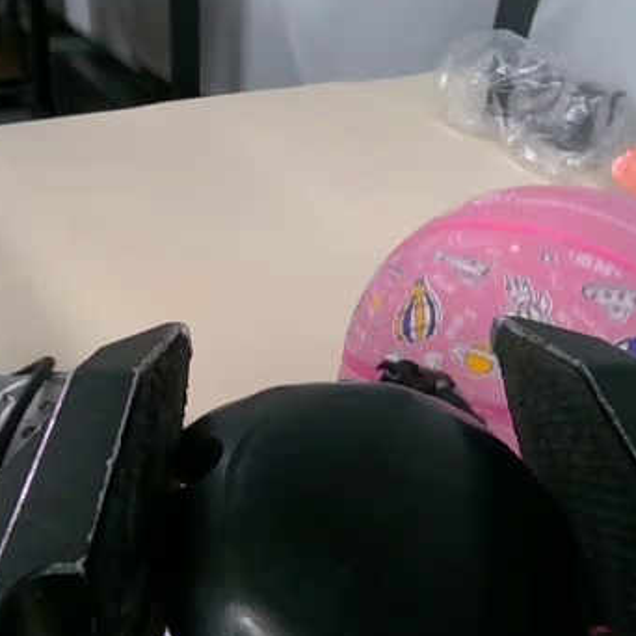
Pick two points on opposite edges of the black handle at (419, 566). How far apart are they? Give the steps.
True size ≈ 4.1 cm
Edge pixels: (168, 566), (577, 566)
Apparent size = 577 - 168 = 409 px
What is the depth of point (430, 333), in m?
0.254
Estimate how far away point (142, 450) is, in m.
0.072
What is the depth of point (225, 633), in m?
0.063
